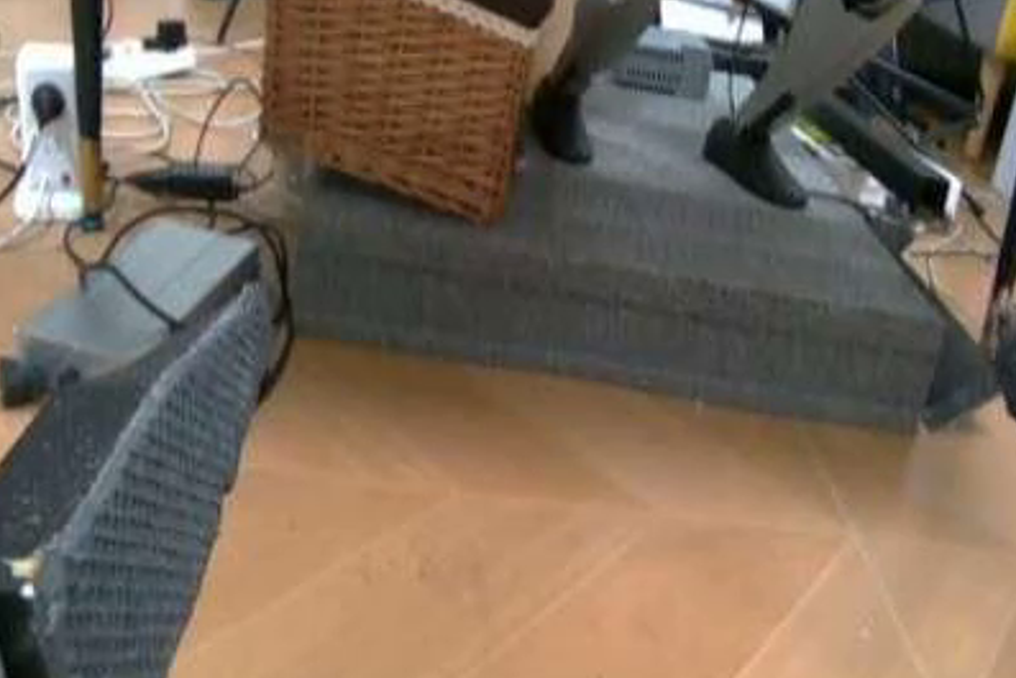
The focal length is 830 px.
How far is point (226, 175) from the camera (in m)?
1.21
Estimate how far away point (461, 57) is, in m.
0.92
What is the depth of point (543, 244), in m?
0.96
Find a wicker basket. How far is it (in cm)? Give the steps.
Pixel: (395, 80)
Endpoints: (267, 37), (518, 127)
Apparent size = sqrt((518 - 267)^2 + (127 - 37)^2) = 267 px
Actual size: about 29.0 cm
Depth = focal length * actual size / apparent size = 830 * 29.0 / 267 = 90.1 cm
